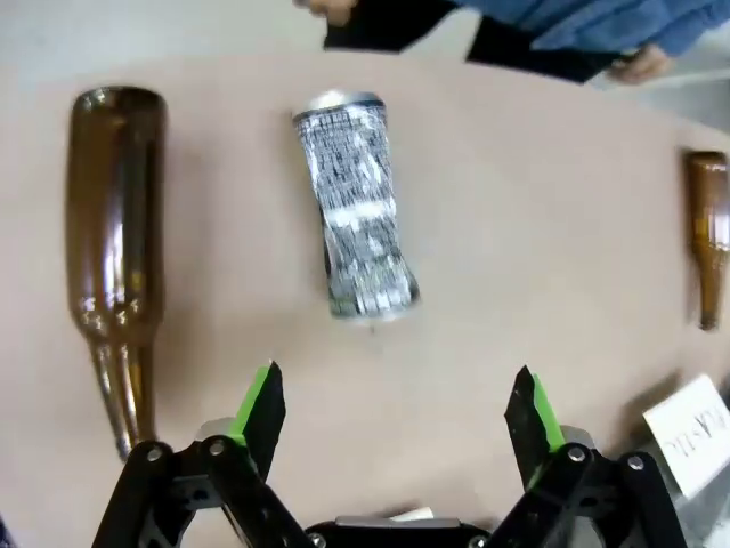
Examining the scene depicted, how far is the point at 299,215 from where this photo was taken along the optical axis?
0.774ft

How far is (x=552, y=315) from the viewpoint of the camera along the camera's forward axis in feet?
0.987

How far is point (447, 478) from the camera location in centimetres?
29.3

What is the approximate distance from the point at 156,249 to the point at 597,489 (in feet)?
0.660

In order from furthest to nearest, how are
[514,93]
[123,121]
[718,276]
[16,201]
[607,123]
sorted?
[718,276]
[607,123]
[514,93]
[16,201]
[123,121]

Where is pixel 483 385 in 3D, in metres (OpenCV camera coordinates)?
(0.086, 0.077, 0.289)

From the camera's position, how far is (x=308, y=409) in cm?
25.3

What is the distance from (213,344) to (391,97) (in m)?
0.186

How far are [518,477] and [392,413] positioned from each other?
0.484 feet

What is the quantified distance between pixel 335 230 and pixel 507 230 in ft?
0.455

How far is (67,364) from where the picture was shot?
8.05 inches

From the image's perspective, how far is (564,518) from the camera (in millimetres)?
77

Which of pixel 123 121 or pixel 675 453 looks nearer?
pixel 123 121

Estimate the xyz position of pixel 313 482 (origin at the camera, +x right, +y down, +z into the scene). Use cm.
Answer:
(-3.6, 13.9, 26.0)

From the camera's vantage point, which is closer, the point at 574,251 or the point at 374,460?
the point at 374,460

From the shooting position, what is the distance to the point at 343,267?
202mm

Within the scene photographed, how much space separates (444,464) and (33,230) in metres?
0.323

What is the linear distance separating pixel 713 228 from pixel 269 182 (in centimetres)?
42.0

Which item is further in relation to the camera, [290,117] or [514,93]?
[514,93]

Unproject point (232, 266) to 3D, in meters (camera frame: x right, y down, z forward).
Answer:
(-0.076, -0.008, 0.228)

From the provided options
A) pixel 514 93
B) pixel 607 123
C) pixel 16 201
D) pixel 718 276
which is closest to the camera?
pixel 16 201

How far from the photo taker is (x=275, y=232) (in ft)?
0.765

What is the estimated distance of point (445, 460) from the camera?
289 millimetres
